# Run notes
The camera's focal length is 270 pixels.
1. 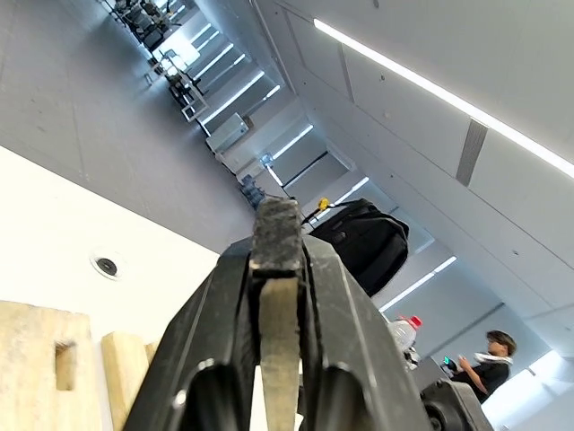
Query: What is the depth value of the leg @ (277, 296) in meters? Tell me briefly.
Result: The camera is 0.066 metres from the leg @ (277, 296).
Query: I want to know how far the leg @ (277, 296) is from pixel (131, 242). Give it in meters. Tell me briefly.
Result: Approximately 0.443 metres.
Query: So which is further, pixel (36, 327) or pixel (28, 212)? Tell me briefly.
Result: Pixel (28, 212) is the farther one.
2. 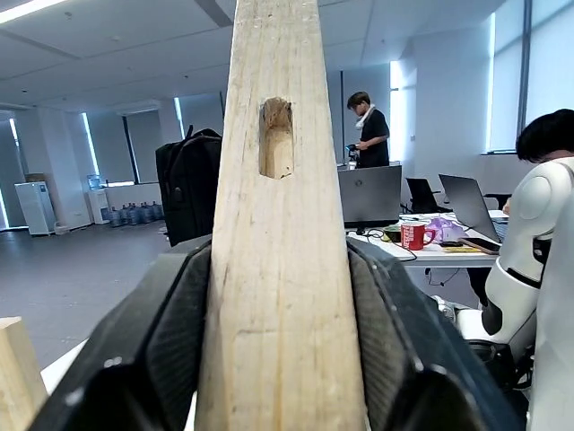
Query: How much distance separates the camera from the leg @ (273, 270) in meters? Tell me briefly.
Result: I'd say 0.075 metres.
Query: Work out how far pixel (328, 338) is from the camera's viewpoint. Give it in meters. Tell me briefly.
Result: Estimated at 0.069 metres.
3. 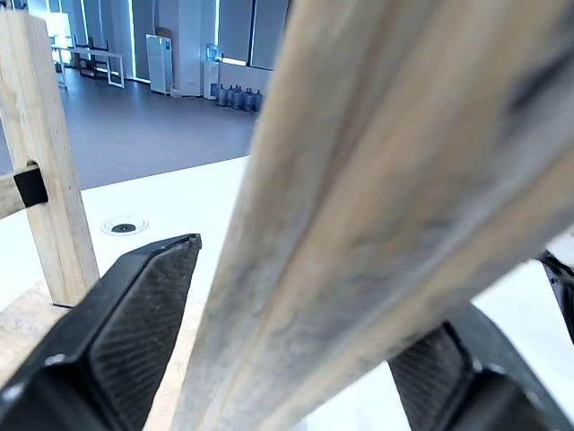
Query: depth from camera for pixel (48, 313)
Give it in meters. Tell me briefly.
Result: Roughly 0.230 metres.
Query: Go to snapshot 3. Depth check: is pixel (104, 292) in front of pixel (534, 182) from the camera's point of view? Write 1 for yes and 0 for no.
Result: 1
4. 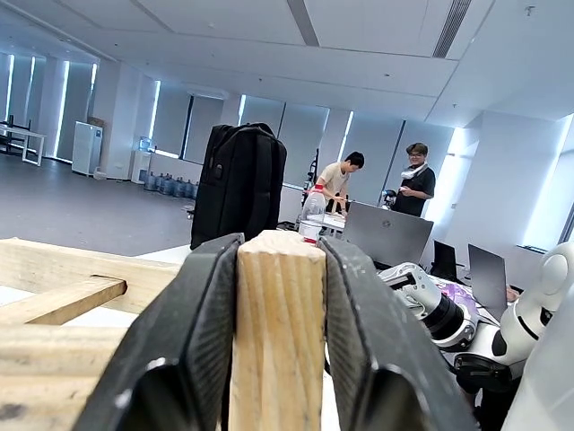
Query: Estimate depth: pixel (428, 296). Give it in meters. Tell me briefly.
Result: Around 0.382 metres.
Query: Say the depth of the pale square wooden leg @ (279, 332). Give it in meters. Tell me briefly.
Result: Looks like 0.082 metres.
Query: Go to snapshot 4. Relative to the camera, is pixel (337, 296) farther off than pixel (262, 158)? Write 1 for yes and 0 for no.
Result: 0
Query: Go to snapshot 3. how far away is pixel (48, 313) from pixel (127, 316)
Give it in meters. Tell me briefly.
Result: Looks like 0.246 metres.
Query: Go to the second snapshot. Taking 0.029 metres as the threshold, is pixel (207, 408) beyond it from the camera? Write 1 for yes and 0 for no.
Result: 1
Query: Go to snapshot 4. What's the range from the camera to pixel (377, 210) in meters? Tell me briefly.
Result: 1.102 metres.
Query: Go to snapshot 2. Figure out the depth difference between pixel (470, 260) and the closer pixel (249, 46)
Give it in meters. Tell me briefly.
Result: My estimate is 0.713 metres.
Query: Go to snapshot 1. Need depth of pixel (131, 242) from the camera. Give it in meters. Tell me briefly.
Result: The depth is 0.435 metres.
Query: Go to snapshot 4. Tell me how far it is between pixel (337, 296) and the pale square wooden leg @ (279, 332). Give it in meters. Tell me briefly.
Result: That's roughly 0.024 metres.
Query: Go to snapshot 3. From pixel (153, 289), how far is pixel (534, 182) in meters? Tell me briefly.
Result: Looks like 0.114 metres.
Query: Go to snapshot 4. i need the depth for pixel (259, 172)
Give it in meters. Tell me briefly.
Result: Maybe 0.806 metres.
